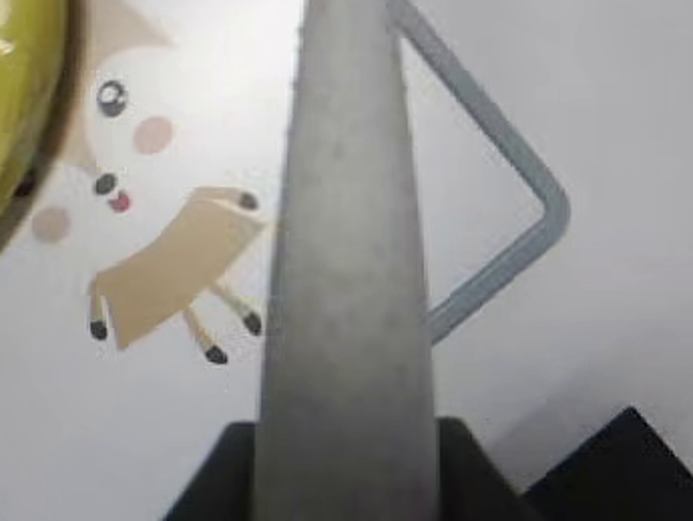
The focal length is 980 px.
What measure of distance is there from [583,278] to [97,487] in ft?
0.562

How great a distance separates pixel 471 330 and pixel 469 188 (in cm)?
4.6

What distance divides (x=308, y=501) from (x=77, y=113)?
24.9 cm

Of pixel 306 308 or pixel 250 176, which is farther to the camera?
pixel 250 176

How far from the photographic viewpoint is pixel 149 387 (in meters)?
0.318

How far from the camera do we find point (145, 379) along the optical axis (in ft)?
1.045

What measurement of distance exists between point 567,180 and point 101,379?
16.2cm

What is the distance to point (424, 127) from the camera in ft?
1.009

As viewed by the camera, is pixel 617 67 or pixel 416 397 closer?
pixel 416 397

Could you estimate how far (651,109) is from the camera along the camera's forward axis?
1.005 feet

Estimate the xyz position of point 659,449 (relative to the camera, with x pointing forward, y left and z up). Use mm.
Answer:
(303, -97, -58)

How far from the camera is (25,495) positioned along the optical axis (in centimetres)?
32.4

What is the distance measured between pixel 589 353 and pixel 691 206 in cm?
5.6

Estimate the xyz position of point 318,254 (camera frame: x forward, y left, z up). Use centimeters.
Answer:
(10.3, 0.3, 0.1)

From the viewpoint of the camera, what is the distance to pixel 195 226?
314 millimetres

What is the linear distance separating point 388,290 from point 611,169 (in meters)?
0.224

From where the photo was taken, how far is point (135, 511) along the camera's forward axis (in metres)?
0.322

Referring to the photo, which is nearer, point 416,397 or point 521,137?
point 416,397

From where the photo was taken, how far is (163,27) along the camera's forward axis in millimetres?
312

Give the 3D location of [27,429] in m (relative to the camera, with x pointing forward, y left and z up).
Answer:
(0.322, 0.104, -0.055)

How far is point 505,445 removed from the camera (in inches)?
12.50
